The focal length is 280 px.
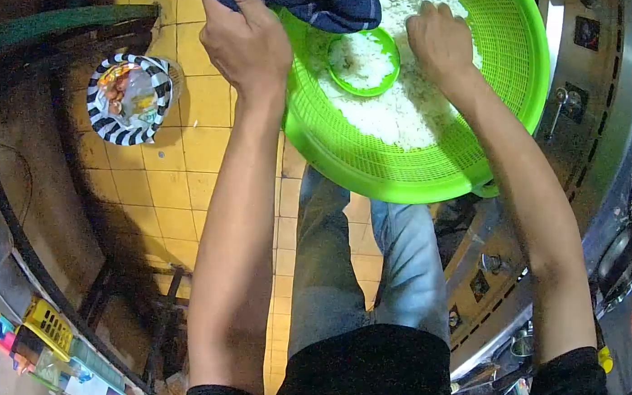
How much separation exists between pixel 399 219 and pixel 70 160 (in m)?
1.35

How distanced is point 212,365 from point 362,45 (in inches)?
17.39

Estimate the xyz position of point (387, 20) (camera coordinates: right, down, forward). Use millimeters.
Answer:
(120, -287, 375)

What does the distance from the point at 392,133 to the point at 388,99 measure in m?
0.05

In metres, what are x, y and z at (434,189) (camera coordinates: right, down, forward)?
(0.159, -0.012, 0.349)

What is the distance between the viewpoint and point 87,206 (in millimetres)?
1016

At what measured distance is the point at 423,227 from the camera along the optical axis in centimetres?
61.5

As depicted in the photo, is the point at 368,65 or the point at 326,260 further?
the point at 326,260

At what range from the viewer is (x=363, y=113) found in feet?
1.40

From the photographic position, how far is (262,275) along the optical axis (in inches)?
9.17

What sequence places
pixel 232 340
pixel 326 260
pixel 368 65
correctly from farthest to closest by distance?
pixel 326 260 → pixel 368 65 → pixel 232 340

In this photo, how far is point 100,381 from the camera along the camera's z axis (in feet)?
1.61

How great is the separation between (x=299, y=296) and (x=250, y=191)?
1.359 ft

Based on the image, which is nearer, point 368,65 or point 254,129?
point 254,129

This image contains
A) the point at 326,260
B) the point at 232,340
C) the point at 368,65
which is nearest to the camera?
the point at 232,340

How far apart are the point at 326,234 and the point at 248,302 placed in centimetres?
45.2

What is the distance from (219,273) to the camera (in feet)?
0.70

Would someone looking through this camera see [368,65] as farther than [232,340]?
Yes

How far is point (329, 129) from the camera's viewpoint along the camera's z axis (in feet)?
1.24

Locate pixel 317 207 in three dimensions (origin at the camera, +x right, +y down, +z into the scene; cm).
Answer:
(0.3, 2.7, 71.4)

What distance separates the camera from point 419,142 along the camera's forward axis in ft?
1.34

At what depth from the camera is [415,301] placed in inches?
19.48

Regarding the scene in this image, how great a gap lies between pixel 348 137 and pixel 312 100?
7.6 cm
